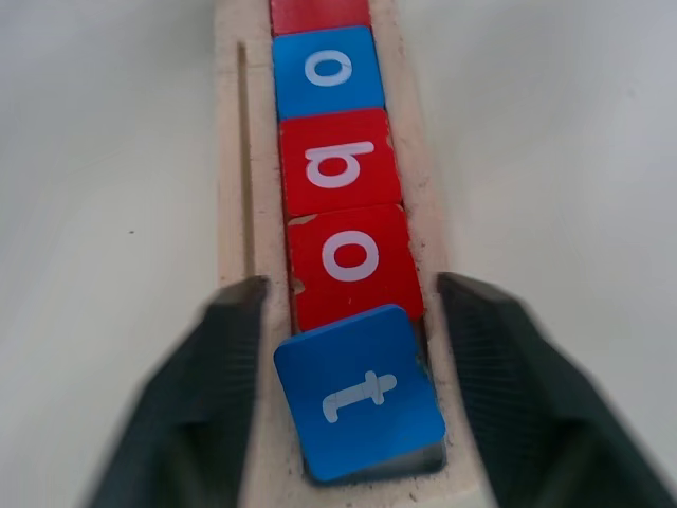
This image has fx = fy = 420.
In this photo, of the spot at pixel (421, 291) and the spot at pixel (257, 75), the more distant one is the spot at pixel (257, 75).
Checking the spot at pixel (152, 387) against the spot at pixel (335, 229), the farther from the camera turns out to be the spot at pixel (335, 229).
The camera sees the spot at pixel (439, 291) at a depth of 10 cm.
